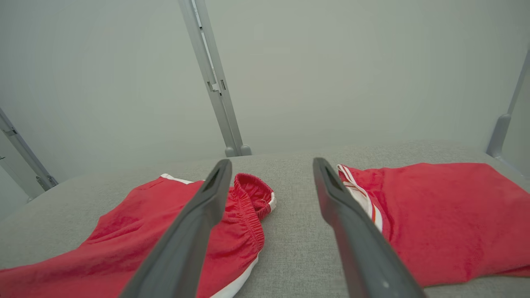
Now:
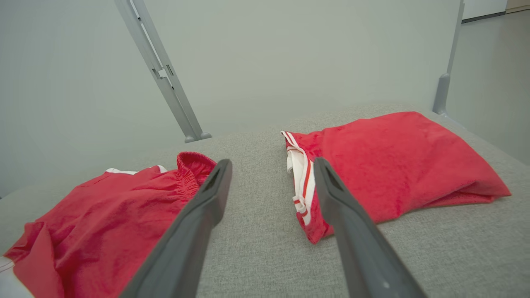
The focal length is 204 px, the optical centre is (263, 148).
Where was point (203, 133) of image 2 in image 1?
[243, 146]
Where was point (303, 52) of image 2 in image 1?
[353, 79]
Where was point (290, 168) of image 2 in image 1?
hidden
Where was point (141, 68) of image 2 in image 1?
[196, 80]
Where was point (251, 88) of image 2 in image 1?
[296, 109]
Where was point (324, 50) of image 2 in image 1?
[376, 79]
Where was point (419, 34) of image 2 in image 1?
[481, 71]
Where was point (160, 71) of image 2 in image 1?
[213, 84]
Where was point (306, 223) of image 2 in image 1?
hidden
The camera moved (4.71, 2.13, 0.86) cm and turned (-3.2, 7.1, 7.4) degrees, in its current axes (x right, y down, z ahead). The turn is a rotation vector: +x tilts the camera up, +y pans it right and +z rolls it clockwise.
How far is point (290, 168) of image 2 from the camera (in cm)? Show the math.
Same point in image 1: hidden, so can't triangulate
Depth by eye ≈ 26.1 cm
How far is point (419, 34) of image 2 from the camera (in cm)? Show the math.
Same point in image 1: (481, 71)
Lens distortion: too large to triangulate
Depth by eye ≈ 66.3 cm
